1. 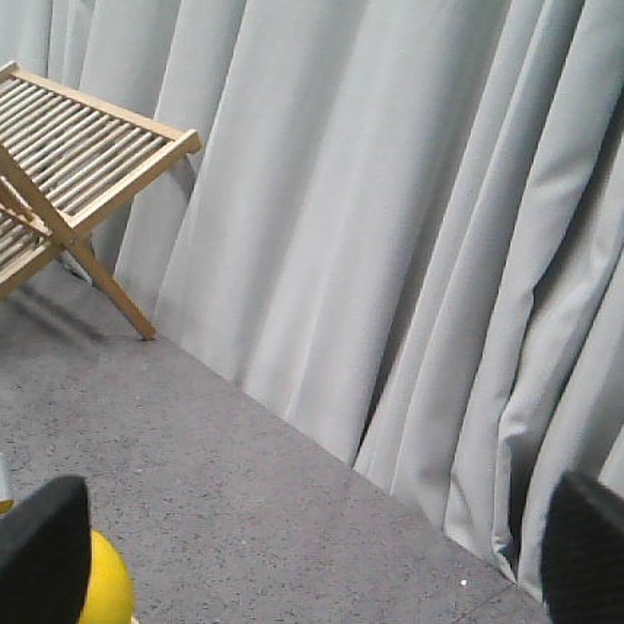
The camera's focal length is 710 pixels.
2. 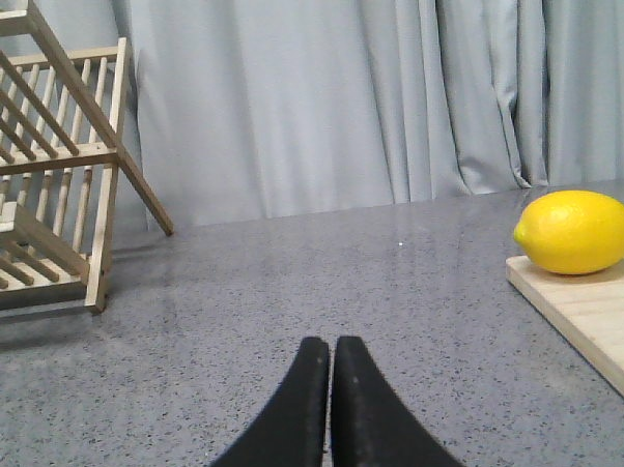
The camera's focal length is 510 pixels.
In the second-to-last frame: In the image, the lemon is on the left.
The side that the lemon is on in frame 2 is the right.
